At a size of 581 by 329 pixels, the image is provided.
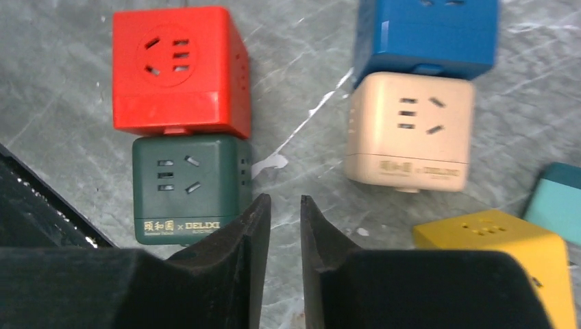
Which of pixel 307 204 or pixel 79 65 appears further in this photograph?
pixel 79 65

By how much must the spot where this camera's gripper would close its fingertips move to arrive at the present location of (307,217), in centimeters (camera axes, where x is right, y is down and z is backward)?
(1.0, 0.1, 3.9)

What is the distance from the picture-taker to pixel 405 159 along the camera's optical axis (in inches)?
5.79

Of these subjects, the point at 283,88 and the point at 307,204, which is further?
the point at 283,88

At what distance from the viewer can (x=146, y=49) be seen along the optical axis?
0.473ft

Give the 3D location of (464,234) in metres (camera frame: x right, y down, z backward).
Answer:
(0.103, 0.043, -0.180)

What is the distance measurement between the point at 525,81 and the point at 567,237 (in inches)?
4.08

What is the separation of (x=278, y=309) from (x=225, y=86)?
0.167m

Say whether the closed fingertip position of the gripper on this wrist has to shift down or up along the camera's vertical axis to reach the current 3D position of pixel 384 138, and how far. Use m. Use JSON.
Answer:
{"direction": "up", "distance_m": 0.031}

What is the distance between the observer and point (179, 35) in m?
0.143

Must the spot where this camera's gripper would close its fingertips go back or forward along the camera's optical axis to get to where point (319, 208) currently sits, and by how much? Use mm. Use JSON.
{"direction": "forward", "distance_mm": 64}

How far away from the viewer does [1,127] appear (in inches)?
8.34

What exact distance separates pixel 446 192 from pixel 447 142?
0.252 ft

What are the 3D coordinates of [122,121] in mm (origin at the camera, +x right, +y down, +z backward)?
(-84, -20, -142)

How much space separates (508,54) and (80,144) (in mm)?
306

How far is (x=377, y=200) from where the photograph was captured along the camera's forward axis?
0.693 feet

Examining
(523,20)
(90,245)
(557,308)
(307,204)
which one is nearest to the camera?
(307,204)

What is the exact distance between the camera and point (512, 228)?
0.170 m

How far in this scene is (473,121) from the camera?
20.6 cm

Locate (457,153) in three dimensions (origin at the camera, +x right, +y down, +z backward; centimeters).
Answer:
(8.0, -0.5, -14.7)

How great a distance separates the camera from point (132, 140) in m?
0.211

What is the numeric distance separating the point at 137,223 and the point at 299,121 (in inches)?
4.60

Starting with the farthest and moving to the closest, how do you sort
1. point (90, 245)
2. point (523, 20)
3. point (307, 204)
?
1. point (90, 245)
2. point (523, 20)
3. point (307, 204)

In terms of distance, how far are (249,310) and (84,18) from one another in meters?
0.229

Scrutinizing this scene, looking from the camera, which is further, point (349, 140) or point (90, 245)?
point (90, 245)

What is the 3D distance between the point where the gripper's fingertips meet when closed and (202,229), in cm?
4.5

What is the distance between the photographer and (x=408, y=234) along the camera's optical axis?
0.213 metres
